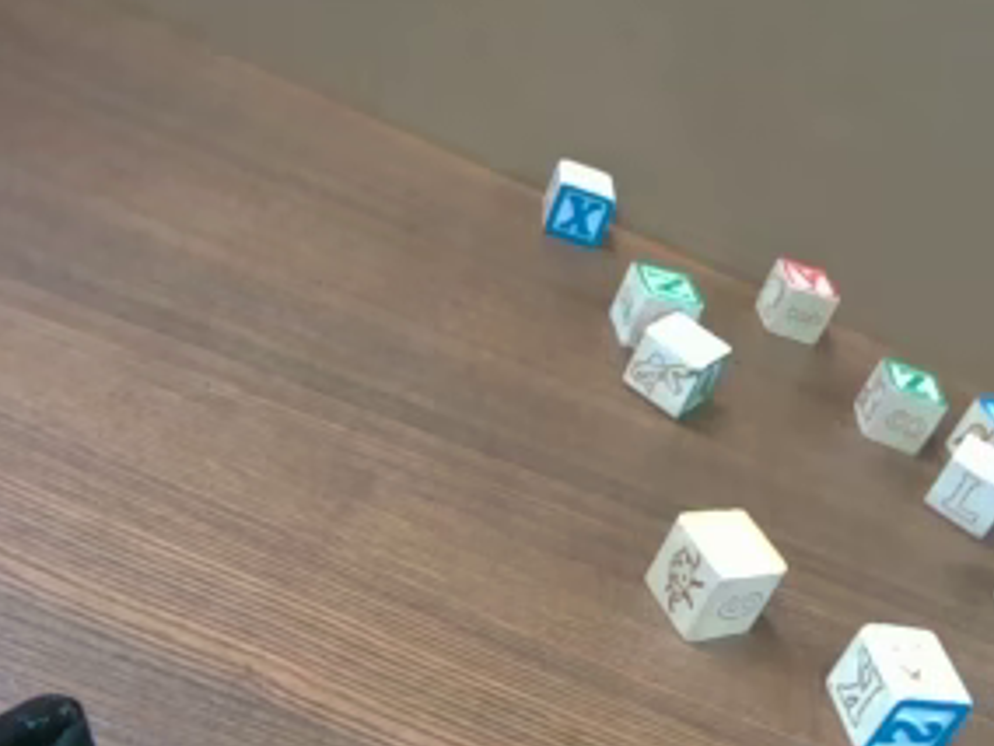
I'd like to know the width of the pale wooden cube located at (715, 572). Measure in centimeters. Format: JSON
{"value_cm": 3.9}
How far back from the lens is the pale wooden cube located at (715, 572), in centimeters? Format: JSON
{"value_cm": 36.1}
